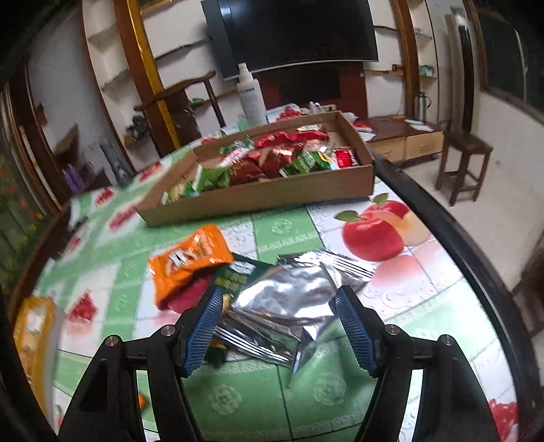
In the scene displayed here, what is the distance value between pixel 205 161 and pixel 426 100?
2096 millimetres

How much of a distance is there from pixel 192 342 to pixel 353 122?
1829 mm

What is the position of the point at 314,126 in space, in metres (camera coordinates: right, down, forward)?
(0.063, -0.180, 0.314)

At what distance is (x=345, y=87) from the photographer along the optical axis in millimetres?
1353

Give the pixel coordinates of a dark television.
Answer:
[292, 30]

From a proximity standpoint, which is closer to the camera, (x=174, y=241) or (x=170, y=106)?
(x=174, y=241)

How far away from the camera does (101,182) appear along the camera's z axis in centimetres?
120.8

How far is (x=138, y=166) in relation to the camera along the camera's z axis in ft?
4.054

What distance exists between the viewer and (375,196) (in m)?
0.204

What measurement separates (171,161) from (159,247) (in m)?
0.344

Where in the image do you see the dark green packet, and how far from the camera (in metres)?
(235, 277), 0.161 metres

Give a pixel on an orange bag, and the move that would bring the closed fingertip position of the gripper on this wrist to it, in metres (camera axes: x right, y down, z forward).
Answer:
(190, 258), offset (-0.079, -0.015, 0.049)

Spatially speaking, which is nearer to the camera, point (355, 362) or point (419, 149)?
point (355, 362)

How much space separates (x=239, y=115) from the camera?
48.83 inches

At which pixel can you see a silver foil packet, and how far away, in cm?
(289, 306), 12.2 cm

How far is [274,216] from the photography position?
0.722 ft

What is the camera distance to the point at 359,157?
0.219m

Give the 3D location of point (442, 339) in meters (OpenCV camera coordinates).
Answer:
(0.072, 0.046, 0.061)

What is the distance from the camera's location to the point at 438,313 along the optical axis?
10.6 cm

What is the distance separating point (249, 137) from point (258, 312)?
32.3 centimetres

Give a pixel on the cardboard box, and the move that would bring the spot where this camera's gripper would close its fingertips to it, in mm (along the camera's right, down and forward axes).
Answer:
(258, 197), offset (-20, -74, 81)

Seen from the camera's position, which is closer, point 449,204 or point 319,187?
point 319,187

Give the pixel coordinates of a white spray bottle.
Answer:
(251, 99)
